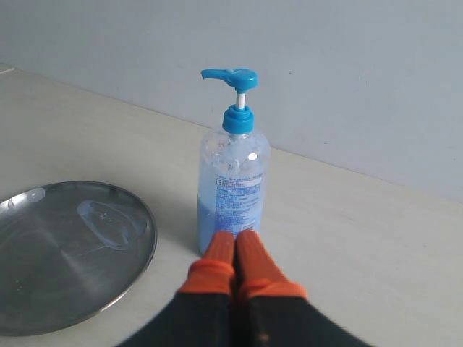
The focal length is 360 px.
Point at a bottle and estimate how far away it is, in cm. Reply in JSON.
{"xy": [235, 151], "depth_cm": 40.0}
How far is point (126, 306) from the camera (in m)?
0.430
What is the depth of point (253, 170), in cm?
40.6
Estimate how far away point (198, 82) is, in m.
0.748
